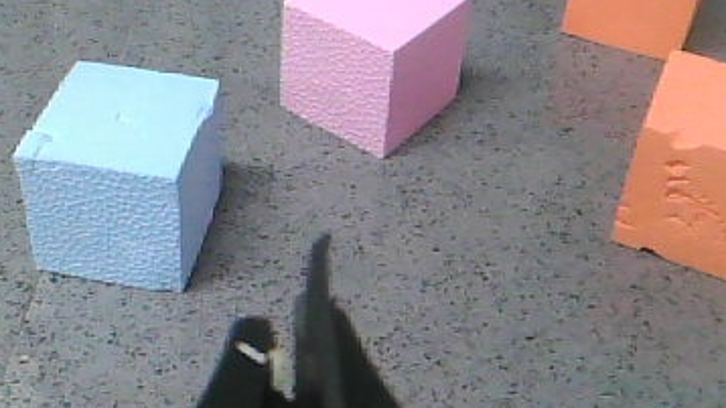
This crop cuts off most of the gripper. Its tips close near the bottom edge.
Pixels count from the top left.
How far in front of the tool tip does the pebbled block at (120, 161) sit along the approach axis, ignoring sideways offset, in m? Leave out the unit.
Answer:
0.227
Sideways, where's the pebbled block at (120, 161) compared to the fingertips, in m? Leave out the unit. Positive means right.
Answer:
-0.059
